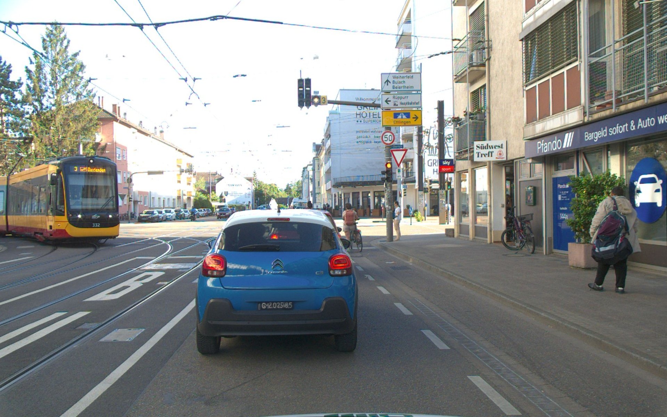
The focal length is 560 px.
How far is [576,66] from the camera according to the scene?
40.0ft

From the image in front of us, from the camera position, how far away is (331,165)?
243 feet

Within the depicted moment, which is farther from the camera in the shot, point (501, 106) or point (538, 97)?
point (501, 106)

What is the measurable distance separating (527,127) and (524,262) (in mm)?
3622

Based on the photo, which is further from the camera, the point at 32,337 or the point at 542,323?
the point at 542,323

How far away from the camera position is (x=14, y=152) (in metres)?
67.0

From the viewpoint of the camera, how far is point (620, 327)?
6.53 m

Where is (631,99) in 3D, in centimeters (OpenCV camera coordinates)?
(594, -205, 1141)

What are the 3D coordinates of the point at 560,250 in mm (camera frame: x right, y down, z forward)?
(5704, 1099, 14439)

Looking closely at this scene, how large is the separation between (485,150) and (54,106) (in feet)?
178

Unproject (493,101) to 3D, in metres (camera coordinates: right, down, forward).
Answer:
(5.18, -3.29, 18.78)

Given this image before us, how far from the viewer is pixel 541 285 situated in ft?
31.9

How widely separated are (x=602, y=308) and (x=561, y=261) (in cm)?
550

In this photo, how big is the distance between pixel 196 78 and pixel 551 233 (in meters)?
11.7

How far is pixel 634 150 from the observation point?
37.7ft

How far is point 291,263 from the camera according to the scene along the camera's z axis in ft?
18.3

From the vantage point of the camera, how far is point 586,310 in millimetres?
7521

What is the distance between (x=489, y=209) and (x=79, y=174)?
15.8 m

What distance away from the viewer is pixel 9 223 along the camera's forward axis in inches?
1206

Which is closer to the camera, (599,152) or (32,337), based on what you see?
(32,337)

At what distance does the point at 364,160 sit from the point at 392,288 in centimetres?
6386

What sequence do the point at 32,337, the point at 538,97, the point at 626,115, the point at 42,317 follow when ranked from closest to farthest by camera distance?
the point at 32,337
the point at 42,317
the point at 626,115
the point at 538,97

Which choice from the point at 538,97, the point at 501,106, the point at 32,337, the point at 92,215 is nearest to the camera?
the point at 32,337
